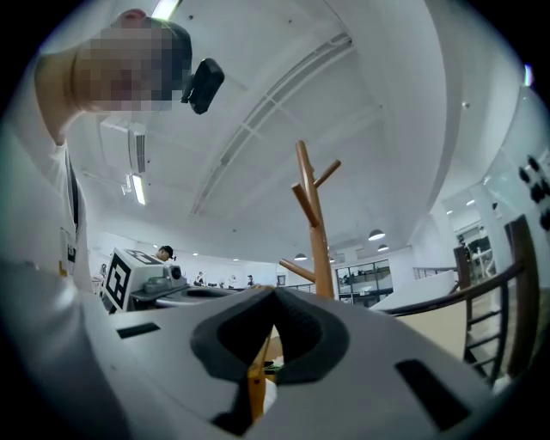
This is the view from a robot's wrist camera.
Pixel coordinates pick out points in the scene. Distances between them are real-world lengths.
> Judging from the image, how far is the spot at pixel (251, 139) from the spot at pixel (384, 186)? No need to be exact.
382 cm.
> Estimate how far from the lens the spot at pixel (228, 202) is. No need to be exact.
388 cm.
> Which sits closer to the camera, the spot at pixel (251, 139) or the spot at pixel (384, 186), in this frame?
The spot at pixel (251, 139).
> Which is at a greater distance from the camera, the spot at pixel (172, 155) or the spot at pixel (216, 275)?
The spot at pixel (216, 275).
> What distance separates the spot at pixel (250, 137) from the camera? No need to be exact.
189 cm.
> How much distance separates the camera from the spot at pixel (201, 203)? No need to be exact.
349 cm.
